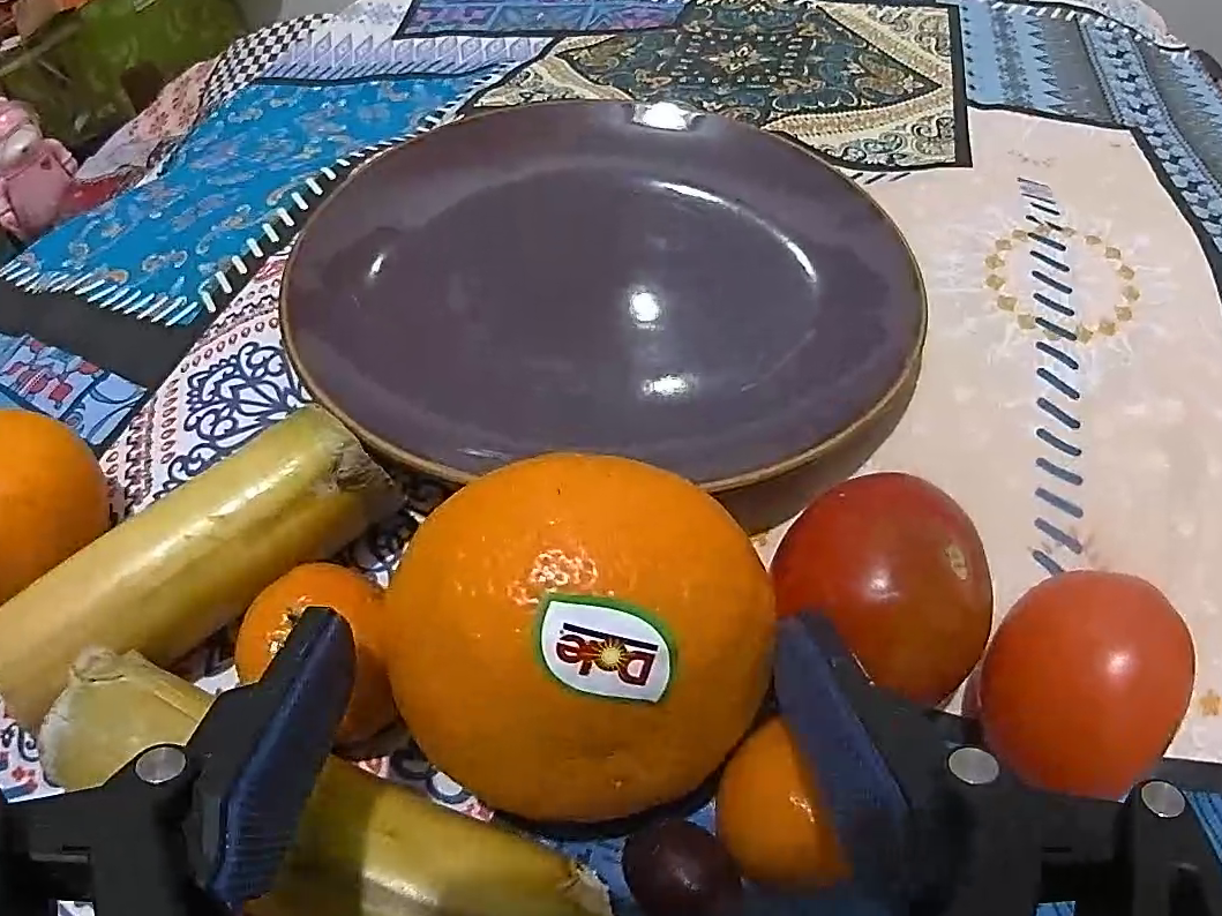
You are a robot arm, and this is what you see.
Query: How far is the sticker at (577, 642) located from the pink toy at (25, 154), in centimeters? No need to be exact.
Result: It's about 100 centimeters.
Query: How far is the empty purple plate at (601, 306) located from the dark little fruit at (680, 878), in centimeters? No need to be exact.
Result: It's about 15 centimeters.
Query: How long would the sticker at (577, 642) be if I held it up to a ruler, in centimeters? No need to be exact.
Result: Best guess, 2 centimeters.
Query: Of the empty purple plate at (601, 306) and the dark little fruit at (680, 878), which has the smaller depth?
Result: Pretty sure it's the dark little fruit.
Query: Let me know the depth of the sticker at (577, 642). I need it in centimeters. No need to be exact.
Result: Its depth is about 9 centimeters.
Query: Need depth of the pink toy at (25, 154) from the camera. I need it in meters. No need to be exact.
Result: Somewhere near 0.68 meters.
